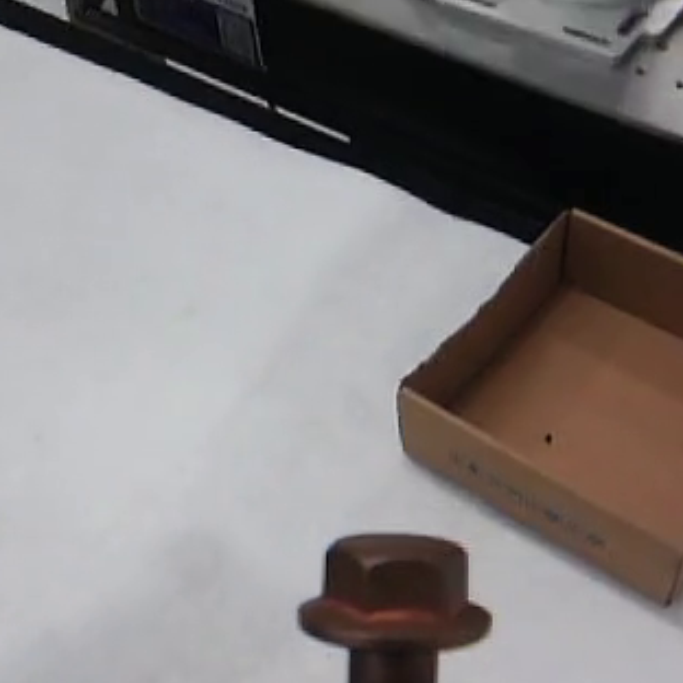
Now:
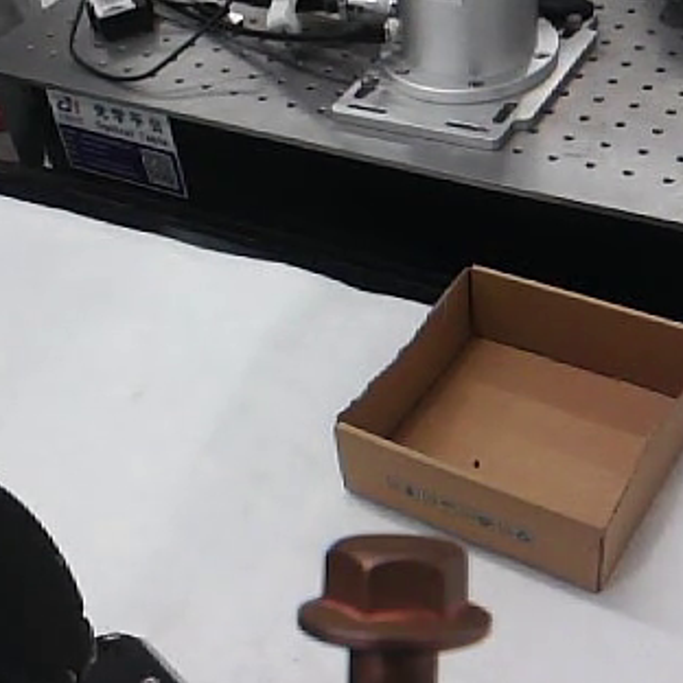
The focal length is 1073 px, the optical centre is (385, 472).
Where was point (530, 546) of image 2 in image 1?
[601, 550]
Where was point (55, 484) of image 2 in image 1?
[93, 405]
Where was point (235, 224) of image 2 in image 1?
[312, 112]
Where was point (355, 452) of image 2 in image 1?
[416, 418]
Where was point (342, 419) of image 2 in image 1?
[406, 383]
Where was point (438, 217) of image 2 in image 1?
[540, 137]
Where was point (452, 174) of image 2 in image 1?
[563, 91]
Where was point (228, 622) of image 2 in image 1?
[264, 589]
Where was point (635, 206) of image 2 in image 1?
out of view
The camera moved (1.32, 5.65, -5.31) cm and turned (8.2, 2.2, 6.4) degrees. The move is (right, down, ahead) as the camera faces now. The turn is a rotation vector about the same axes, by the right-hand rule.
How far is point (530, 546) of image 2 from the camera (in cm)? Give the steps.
Same point in image 1: (601, 550)
Lens distortion: small
Corrected for the turn = (601, 550) rotated by (-8.2, -2.2, -6.4) degrees = (578, 683)
Parallax in y = 683 - 546 = 137 px
Pixels from centre = 683 - 472 = 211 px
Depth = (focal length · move down - pixels from centre · move ahead) / parallax = (1073 · 5.65 - 211 · (-5.31)) / 137 = (6062.45 - (-1120.41)) / 137 = 7182.86 / 137 = 52.4 cm
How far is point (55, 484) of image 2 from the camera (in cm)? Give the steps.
Same point in image 1: (93, 405)
Lens distortion: small
Corrected for the turn = (93, 405) rotated by (-8.2, -2.2, -6.4) degrees = (50, 595)
Parallax in y = 595 - 484 = 111 px
Pixels from centre = 595 - 472 = 123 px
Depth = (focal length · move down - pixels from centre · move ahead) / parallax = (1073 · 5.65 - 123 · (-5.31)) / 111 = (6062.45 - (-653.13)) / 111 = 6715.58 / 111 = 60.5 cm
